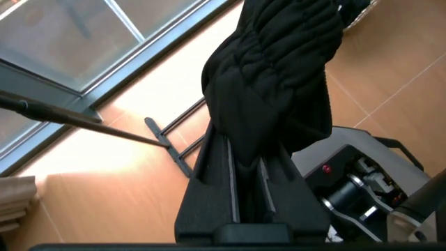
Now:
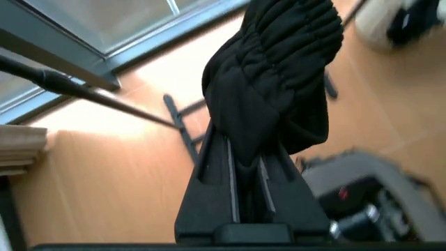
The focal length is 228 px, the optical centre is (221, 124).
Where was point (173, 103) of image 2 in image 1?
[155, 124]
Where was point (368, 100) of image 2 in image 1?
[332, 83]
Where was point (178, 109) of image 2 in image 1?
[161, 129]
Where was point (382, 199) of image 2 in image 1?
[363, 167]
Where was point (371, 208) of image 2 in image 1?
[355, 176]
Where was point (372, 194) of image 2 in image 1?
[353, 164]
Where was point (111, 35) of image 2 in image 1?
[84, 74]
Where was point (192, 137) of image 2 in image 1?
[180, 152]
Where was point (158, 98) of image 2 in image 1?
[140, 122]
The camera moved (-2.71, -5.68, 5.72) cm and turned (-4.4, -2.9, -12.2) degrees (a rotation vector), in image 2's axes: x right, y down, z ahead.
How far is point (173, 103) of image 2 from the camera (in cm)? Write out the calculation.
Match in image 1: (155, 124)
Lens distortion: small
Corrected for the turn = (155, 124) rotated by (4.4, 2.9, 12.2) degrees = (170, 94)
Shift in y = 94 - 103 = -9 px, too small to triangulate
Depth ~ 127.6 cm
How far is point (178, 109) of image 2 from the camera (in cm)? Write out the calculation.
Match in image 1: (161, 129)
Lens distortion: small
Corrected for the turn = (161, 129) rotated by (4.4, 2.9, 12.2) degrees = (175, 100)
Shift in y = 100 - 109 = -9 px, too small to triangulate
Depth ~ 127.7 cm
